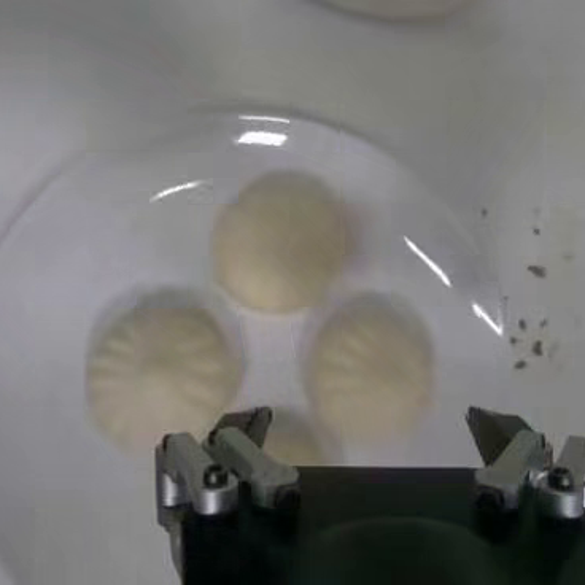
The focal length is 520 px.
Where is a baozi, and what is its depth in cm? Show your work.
Pixel: (371, 366)
Endpoints: (369, 296), (369, 444)
Size in pixels = 444 − 296 = 148 px
True size ≈ 9.1 cm
Depth = focal length × true size / size in pixels = 520 × 9.1 / 148 = 32.0 cm
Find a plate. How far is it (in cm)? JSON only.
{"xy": [24, 304], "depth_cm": 28.2}
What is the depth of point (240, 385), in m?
0.309
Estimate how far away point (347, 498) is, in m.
0.149
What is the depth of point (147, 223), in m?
0.302
